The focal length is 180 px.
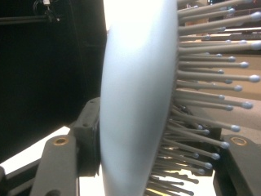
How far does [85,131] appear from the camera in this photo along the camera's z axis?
0.247 feet

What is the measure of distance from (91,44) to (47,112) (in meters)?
0.62

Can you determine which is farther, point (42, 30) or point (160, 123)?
point (42, 30)

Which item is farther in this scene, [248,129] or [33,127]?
[248,129]

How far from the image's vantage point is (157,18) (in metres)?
0.05

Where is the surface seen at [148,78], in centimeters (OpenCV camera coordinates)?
(0.6, -0.6, 5.5)

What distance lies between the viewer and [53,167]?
60 mm

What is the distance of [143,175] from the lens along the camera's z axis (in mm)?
64

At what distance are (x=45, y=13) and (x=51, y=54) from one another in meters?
0.28

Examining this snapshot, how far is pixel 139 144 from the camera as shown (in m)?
0.06

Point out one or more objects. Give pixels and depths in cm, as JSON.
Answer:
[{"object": "hairbrush", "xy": [135, 106], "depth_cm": 5.7}]

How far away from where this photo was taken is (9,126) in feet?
3.67

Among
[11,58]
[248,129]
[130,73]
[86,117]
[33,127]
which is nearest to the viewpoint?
[130,73]

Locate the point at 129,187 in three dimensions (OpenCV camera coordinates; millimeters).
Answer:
(-1, 33, 66)

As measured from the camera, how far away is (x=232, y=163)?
0.07 m

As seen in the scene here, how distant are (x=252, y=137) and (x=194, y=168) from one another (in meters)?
1.70

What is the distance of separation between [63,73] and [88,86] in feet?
0.76

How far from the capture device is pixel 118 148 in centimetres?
6.3
